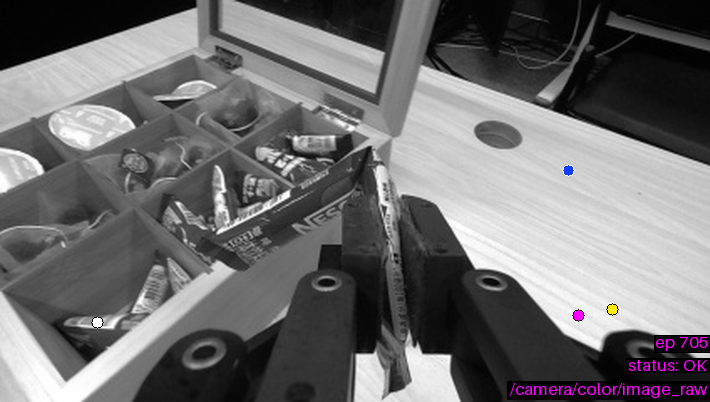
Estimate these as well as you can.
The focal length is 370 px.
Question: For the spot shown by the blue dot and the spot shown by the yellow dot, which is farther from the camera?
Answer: The spot shown by the blue dot

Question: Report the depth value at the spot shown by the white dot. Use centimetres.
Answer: About 19.5 cm

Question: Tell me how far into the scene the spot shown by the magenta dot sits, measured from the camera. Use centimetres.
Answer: About 24.8 cm

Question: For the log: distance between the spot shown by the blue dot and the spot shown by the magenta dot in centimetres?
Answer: About 16.1 cm

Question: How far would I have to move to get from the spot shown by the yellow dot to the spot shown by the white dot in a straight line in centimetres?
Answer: About 32.3 cm

